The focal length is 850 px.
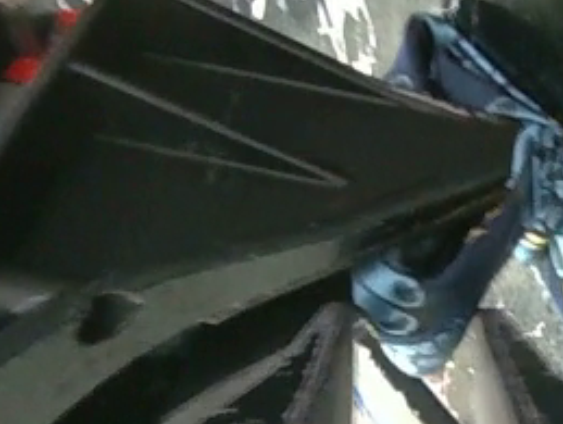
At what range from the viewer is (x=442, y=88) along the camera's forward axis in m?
0.168

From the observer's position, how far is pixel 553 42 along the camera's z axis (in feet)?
0.461

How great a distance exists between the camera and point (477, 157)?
147 millimetres

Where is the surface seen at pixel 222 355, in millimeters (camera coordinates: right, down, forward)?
(-10, 26, 160)

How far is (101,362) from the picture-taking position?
0.422 ft

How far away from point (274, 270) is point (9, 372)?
0.042m

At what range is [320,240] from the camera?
0.137 m

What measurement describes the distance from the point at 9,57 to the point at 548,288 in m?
0.110

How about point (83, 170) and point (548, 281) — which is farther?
point (548, 281)

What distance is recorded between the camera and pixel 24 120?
0.133m

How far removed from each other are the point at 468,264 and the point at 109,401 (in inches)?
2.64

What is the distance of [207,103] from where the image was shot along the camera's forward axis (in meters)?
0.152

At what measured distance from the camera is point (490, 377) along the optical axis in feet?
0.351

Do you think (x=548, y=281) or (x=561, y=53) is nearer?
(x=561, y=53)

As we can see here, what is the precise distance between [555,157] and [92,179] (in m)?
0.079

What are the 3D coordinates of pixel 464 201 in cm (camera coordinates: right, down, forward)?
(3.2, -0.2, 14.6)

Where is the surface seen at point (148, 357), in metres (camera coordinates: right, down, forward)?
(-0.023, 0.026, 0.160)

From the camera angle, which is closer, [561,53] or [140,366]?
[561,53]

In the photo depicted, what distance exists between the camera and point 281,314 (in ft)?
0.539

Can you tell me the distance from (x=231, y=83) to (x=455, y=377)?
0.543 feet

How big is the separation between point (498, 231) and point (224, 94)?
54 mm
